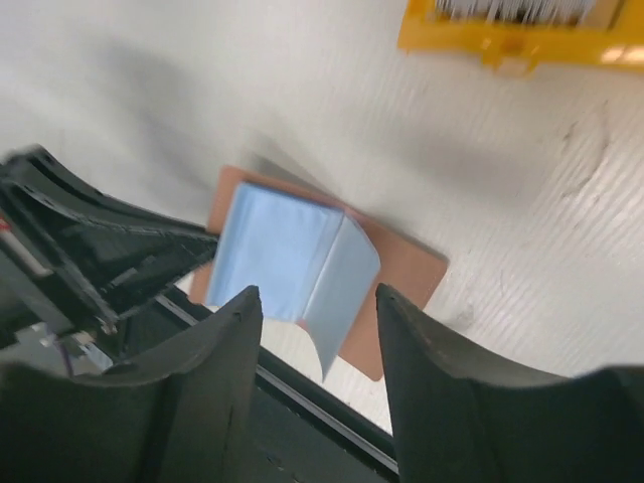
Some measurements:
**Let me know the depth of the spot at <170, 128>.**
30.5cm

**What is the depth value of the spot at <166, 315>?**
36.7cm

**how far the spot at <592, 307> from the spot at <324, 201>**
17.0cm

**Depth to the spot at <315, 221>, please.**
24.9cm

